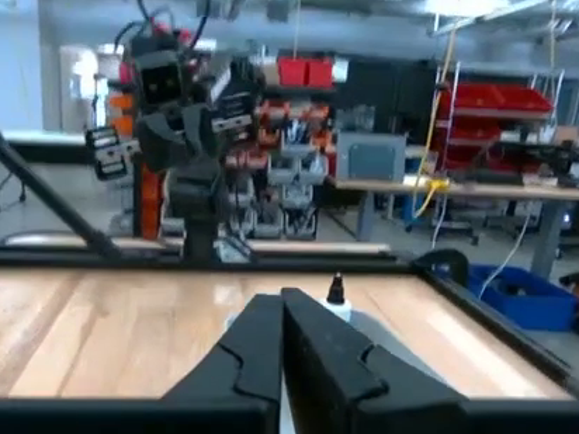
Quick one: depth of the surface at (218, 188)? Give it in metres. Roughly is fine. Its depth is about 0.70m.
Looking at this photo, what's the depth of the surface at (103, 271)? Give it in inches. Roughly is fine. Depth: 27in.
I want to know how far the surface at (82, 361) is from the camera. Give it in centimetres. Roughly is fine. Estimated at 43cm.
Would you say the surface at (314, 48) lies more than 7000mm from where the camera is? No
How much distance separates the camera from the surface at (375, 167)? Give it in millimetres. Roughly 2384mm from the viewpoint.
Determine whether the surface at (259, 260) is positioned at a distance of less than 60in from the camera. Yes
